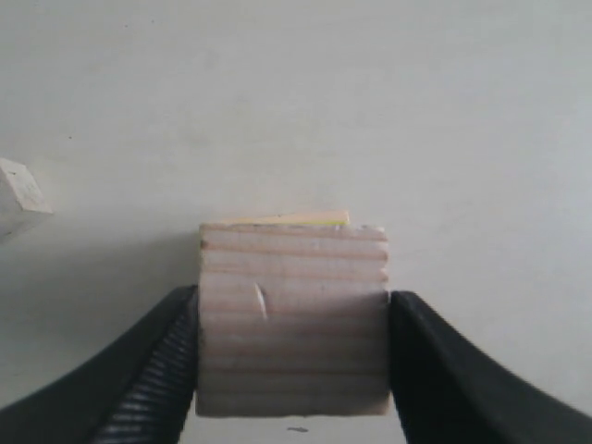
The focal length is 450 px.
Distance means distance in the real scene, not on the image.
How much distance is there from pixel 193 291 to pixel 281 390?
43 mm

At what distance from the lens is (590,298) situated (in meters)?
0.332

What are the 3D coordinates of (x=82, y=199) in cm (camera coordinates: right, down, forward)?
(-14.4, -0.1, 31.1)

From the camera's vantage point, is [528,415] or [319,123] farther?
[319,123]

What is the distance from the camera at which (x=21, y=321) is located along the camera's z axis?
30.1cm

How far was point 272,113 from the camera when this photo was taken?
327 mm

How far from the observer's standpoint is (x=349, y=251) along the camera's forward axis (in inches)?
4.42

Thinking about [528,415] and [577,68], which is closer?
[528,415]

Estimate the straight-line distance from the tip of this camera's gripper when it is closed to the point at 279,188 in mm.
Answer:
207

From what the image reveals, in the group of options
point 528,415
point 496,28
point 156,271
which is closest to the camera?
point 528,415

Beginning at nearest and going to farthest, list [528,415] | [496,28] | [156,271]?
1. [528,415]
2. [156,271]
3. [496,28]

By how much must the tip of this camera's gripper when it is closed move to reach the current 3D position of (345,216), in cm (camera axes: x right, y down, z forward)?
(3.5, -2.1, 20.4)

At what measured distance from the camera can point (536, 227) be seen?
0.333 m

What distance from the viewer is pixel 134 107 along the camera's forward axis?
320 millimetres

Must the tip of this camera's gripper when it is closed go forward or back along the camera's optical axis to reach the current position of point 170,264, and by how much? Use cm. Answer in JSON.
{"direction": "forward", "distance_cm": 19.2}

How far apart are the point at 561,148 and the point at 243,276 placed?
1.040 ft

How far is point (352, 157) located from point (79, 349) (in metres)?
0.226

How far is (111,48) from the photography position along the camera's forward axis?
0.322 metres

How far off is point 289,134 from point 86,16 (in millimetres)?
164

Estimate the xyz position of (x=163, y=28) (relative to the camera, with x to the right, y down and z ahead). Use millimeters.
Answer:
(-93, -123, 327)

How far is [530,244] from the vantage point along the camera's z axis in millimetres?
332

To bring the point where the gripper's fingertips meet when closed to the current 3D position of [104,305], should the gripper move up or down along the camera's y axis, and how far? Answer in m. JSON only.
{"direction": "down", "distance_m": 0.038}

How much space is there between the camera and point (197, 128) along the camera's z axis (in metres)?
0.322

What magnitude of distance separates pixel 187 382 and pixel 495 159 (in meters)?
0.300

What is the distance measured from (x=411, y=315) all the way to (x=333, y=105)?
0.250m

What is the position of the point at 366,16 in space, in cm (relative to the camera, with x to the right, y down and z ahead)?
(5.4, -13.7, 33.9)

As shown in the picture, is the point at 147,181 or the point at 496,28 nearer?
the point at 147,181
